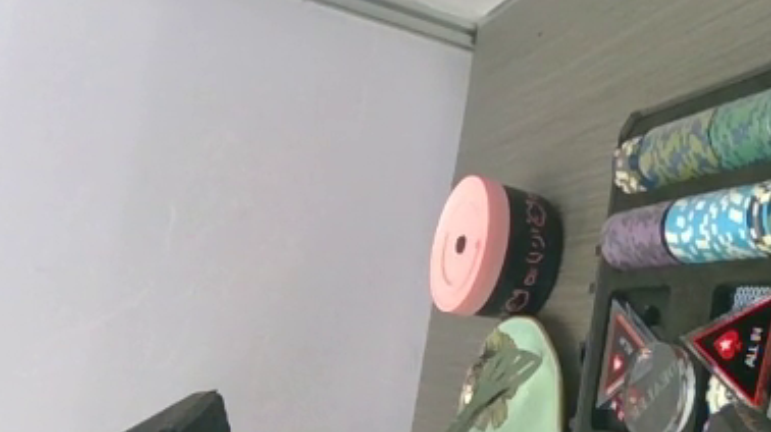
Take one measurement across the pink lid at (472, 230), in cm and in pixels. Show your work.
Physical size ≈ 11.7 cm
Endpoints: (457, 312), (482, 178)
Size in the image = √((482 − 457)² + (312 − 178)²) = 136 px
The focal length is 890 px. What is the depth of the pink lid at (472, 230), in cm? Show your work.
Distance from the camera = focal length × physical size ÷ size in the image = 890 × 11.7 ÷ 136 = 76.6 cm
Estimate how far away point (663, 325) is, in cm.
53.9
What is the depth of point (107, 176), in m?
0.961
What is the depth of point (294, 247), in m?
1.046
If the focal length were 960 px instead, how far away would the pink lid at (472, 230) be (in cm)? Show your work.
Distance from the camera = focal length × physical size ÷ size in the image = 960 × 11.7 ÷ 136 = 82.6 cm
